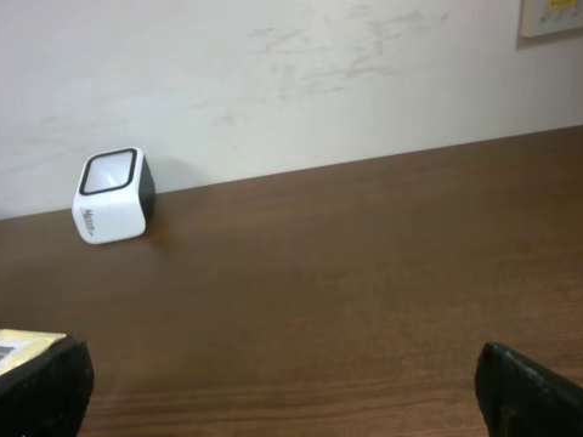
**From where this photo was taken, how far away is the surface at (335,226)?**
Estimated at 472 millimetres.

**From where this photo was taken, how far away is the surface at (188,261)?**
Estimated at 457 millimetres.

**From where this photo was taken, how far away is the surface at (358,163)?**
Estimated at 622 millimetres.

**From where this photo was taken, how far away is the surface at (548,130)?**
Estimated at 612 millimetres.

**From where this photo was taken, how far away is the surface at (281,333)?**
Estimated at 337 millimetres.

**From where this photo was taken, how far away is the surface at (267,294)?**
Estimated at 384 millimetres.

